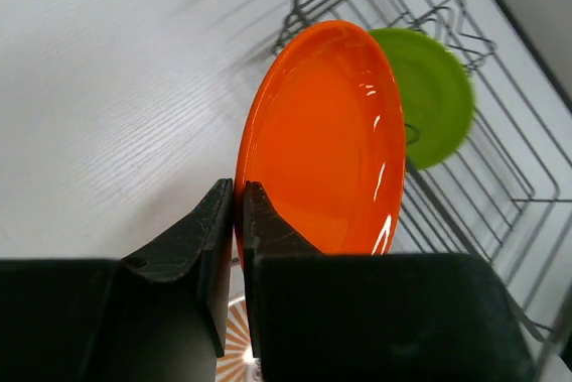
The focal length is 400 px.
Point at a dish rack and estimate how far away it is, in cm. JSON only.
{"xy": [494, 203], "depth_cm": 52.6}
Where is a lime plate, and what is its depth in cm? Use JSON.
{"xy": [436, 92], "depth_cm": 35.7}
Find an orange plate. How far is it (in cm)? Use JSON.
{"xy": [322, 144], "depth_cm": 18.4}
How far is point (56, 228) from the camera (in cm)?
31.8
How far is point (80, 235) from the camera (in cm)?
32.4
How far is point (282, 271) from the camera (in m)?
0.033
